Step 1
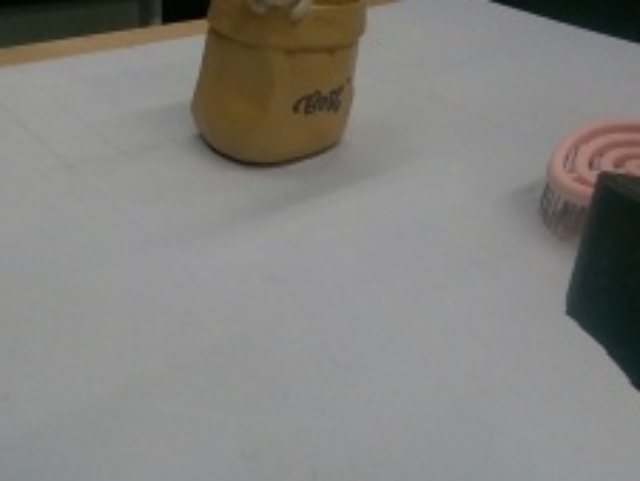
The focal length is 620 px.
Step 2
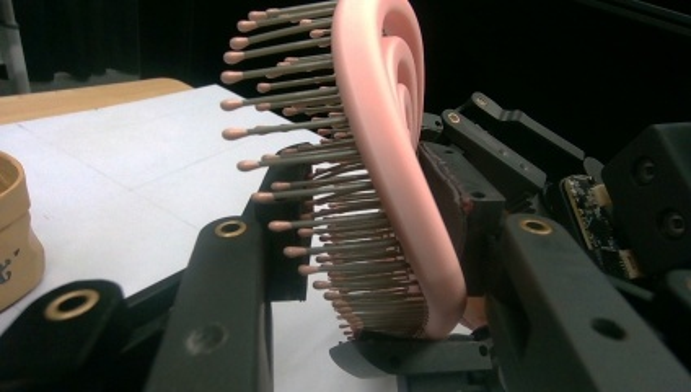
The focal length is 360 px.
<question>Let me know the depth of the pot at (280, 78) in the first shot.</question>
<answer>28.6 cm</answer>
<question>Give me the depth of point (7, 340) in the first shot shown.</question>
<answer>19.0 cm</answer>
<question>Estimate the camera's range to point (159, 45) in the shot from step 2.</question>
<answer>128.1 cm</answer>
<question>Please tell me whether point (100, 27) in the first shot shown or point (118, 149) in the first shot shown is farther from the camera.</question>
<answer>Point (100, 27) in the first shot shown</answer>
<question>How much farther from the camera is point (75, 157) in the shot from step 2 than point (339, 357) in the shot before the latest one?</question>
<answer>12.2 cm</answer>
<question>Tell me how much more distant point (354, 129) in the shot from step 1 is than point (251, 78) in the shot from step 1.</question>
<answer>7.8 cm</answer>
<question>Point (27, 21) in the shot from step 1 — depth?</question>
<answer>155.0 cm</answer>
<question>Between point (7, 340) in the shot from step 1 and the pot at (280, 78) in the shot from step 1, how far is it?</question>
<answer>16.6 cm</answer>
